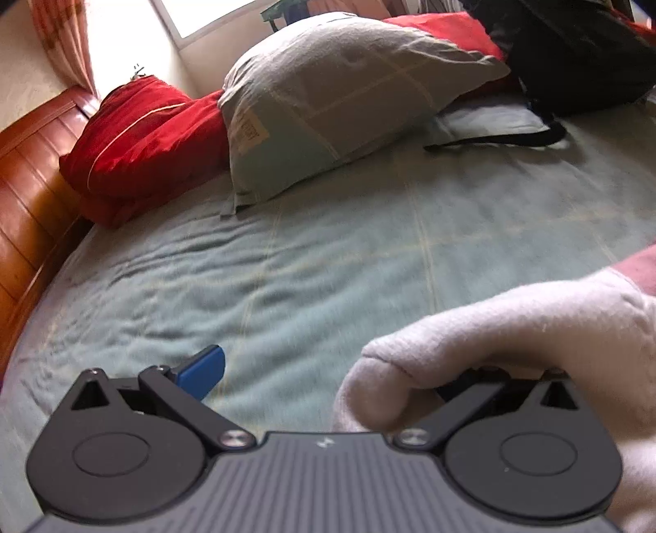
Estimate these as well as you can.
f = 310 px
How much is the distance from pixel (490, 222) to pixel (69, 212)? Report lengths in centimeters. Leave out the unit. 116.6
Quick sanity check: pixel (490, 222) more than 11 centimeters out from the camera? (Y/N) Y.
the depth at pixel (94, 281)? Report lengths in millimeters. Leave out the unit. 490
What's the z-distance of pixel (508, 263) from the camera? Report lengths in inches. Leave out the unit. 7.9
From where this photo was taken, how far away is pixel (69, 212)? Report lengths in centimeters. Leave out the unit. 76.0
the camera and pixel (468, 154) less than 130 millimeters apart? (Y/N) N.
